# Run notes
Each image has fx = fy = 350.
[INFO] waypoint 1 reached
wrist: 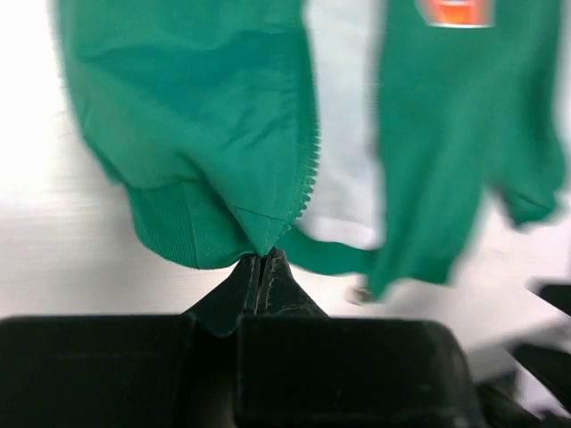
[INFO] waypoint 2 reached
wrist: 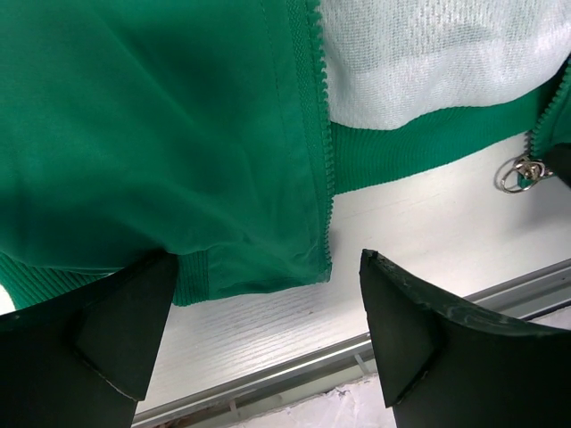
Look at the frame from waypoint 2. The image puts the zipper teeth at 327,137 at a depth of 5 in.
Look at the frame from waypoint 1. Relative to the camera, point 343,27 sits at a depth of 12 in.
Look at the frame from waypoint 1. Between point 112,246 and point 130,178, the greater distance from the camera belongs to point 112,246.
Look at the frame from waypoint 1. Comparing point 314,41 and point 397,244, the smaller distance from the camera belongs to point 314,41.
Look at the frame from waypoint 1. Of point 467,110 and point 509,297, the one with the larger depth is point 509,297.
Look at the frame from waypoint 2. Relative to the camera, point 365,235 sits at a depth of 7 in.
